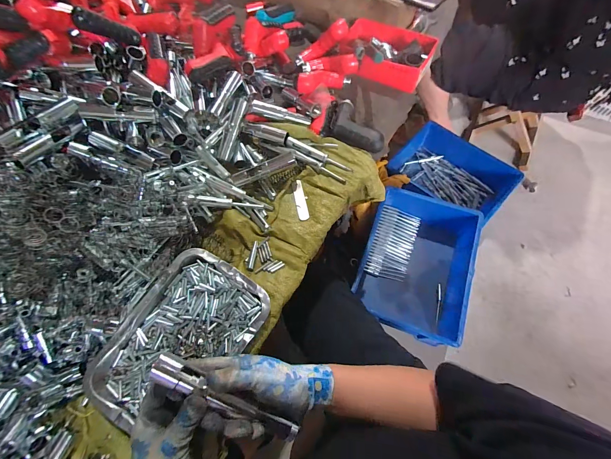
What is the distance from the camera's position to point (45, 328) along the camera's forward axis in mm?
397

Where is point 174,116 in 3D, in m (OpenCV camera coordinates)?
(-0.250, -0.216, 0.539)

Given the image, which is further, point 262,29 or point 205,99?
point 262,29

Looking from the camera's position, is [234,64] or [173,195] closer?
[173,195]

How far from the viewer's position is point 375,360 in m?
0.58

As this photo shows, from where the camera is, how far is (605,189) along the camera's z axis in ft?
3.73

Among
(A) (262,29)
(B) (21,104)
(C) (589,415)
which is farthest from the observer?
(C) (589,415)

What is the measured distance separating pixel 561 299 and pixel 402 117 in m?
0.90

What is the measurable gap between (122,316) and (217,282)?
0.466 feet

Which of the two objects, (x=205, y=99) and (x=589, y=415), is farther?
(x=589, y=415)

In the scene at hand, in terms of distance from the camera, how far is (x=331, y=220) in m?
0.51

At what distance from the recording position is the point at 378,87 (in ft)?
2.06

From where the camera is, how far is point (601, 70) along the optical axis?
78.6 centimetres

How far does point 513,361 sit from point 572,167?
80.5 centimetres

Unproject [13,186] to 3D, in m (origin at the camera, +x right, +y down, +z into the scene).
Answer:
(-0.411, -0.061, 0.398)

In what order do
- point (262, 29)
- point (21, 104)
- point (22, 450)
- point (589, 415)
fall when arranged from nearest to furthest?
point (22, 450)
point (21, 104)
point (262, 29)
point (589, 415)

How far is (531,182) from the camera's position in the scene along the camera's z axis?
114.7cm

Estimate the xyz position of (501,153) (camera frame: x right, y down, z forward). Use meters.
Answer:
(0.842, -0.326, 1.215)

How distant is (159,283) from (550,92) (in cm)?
117.0

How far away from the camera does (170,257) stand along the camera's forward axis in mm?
466

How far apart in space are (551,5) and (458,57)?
0.22 m

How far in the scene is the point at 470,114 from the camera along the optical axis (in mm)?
1271

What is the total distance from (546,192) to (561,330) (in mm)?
519
